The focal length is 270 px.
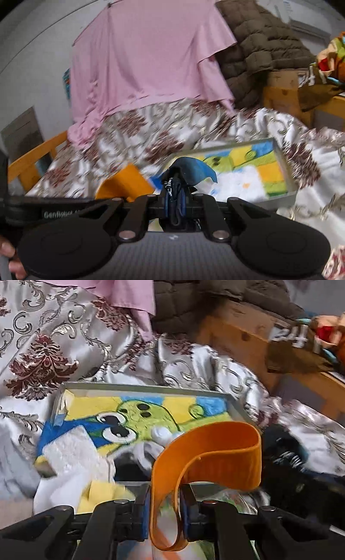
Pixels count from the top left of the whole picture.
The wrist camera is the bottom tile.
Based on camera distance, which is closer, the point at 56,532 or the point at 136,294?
the point at 56,532

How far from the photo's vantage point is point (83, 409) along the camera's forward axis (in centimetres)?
46.5

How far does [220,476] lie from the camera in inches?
5.79

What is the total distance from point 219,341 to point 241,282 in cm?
19.7

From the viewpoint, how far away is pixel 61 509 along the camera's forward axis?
9.3cm

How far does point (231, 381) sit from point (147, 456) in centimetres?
36.2

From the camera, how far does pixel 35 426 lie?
385 millimetres

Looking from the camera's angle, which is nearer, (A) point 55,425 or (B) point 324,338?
(A) point 55,425

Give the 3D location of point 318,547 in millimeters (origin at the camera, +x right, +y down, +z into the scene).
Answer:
(42, 36, 61)

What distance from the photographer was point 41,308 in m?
0.55

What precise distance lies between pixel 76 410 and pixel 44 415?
0.06 m

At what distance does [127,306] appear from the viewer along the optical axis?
0.74m

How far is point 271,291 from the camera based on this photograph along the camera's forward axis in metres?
0.83

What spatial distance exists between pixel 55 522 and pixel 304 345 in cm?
64.7

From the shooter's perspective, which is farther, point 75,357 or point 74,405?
point 75,357

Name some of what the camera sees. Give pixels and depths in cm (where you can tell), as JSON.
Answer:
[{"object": "grey sock", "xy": [3, 474], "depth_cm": 25.1}, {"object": "grey tray", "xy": [141, 388], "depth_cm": 52.4}, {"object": "orange band", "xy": [209, 455]}]

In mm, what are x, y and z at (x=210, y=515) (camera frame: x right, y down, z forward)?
(15, 37, 100)

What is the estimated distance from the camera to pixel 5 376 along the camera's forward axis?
1.327 ft
